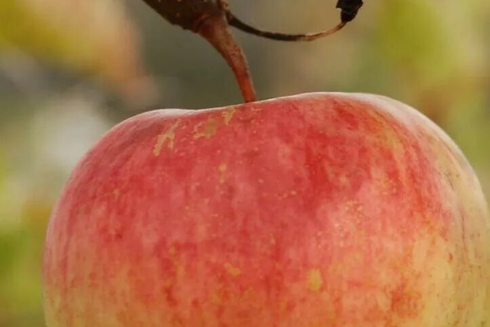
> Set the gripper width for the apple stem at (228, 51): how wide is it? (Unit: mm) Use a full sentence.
The physical width of the apple stem at (228, 51) comes out to 3 mm.
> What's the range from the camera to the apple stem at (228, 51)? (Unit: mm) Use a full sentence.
The depth of the apple stem at (228, 51) is 257 mm.
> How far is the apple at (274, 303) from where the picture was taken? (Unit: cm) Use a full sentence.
The apple at (274, 303) is at a depth of 23.8 cm.
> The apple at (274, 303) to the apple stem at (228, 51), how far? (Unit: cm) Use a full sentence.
The apple stem at (228, 51) lies at a distance from the apple at (274, 303) of about 4.6 cm.
